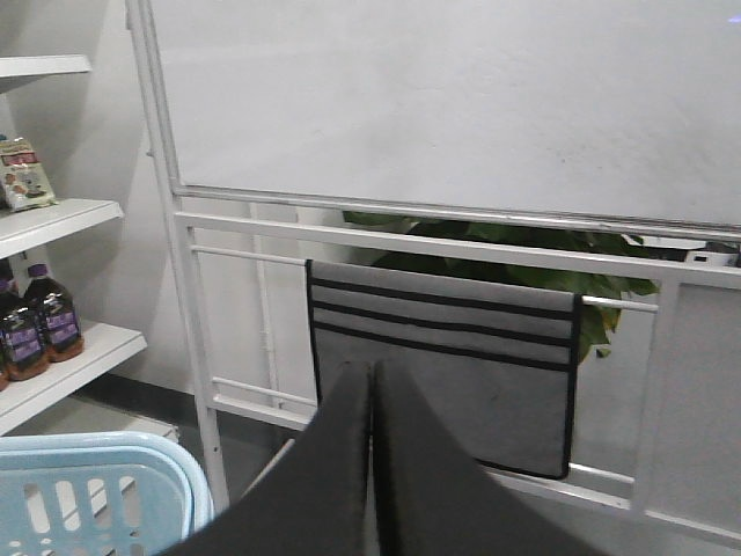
Which way should I jog the tool to line it up with the basket near (x=124, y=492), left or right? Answer in a sentence. Answer: Relative to the gripper, the basket near (x=124, y=492) is on the left.
How far forward is the basket near (x=124, y=492), measured from the fingertips along where the gripper points? Answer in a sentence. Answer: Moving straight along its axis, the tool tip reaches the level of the basket near (x=124, y=492) after 156mm.
Along the hand's up/down axis, how far is the basket near (x=124, y=492) from the gripper's pointing line? Answer in a sentence. Answer: In the eye-in-hand camera, the up/down gap between the gripper's aim and the basket near (x=124, y=492) is 167mm down.
